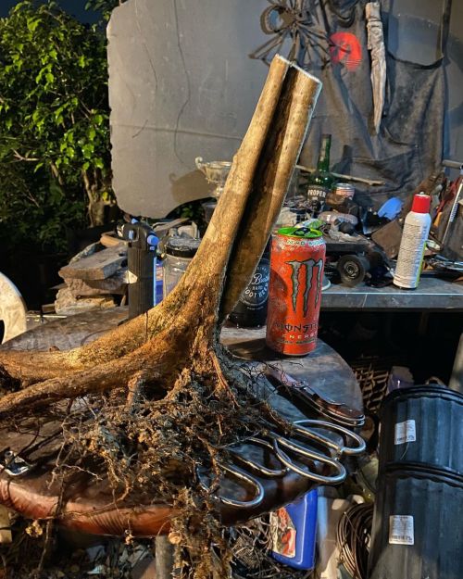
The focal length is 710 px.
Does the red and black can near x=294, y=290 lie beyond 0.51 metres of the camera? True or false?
true

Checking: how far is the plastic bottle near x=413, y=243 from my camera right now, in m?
around 1.14 metres

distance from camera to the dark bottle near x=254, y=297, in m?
around 0.97 metres

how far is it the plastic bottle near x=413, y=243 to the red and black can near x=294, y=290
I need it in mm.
around 353 millimetres

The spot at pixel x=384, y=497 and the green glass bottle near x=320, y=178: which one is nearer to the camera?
the spot at pixel x=384, y=497

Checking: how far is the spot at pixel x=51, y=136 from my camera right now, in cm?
around 207 centimetres

